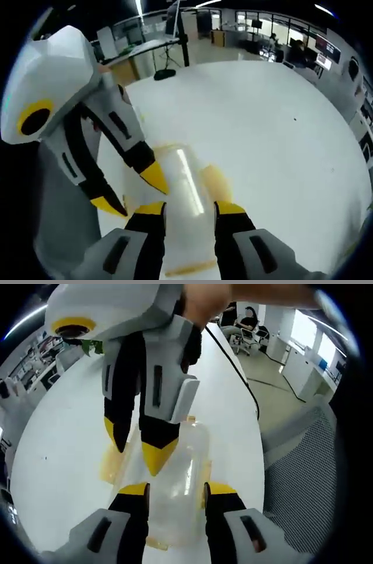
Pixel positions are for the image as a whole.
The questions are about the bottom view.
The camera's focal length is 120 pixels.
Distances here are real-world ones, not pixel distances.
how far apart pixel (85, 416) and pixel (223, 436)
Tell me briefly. About 38.5 centimeters.
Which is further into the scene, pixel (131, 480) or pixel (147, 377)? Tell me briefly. Pixel (131, 480), I'd say.
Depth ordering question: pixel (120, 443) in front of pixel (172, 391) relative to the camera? No.
